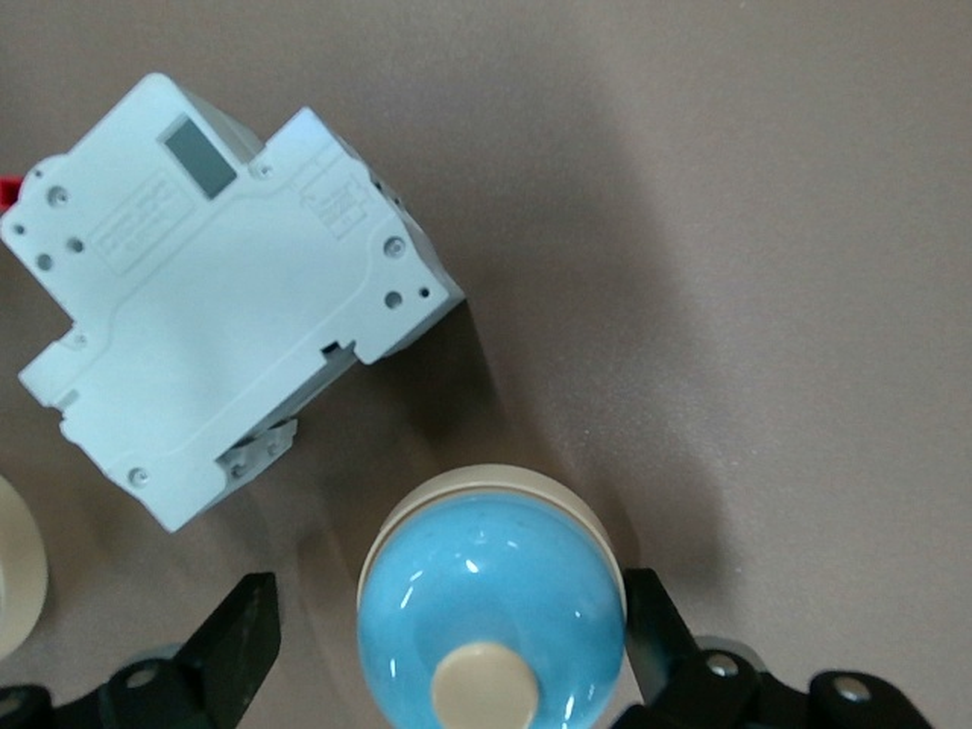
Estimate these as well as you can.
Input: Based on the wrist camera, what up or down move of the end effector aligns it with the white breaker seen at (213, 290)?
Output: 8.0cm up
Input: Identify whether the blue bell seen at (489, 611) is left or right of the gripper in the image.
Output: right
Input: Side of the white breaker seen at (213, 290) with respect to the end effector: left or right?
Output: left
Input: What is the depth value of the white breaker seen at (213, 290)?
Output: about 10.8cm
